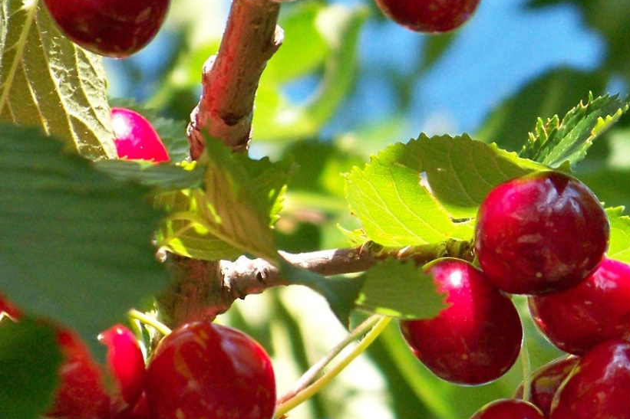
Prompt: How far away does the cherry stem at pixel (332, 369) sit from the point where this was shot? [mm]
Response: I'd estimate 368 millimeters.

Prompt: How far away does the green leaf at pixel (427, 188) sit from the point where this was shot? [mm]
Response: I'd estimate 347 millimeters.

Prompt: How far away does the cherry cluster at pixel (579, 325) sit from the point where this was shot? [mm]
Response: I'd estimate 348 millimeters.

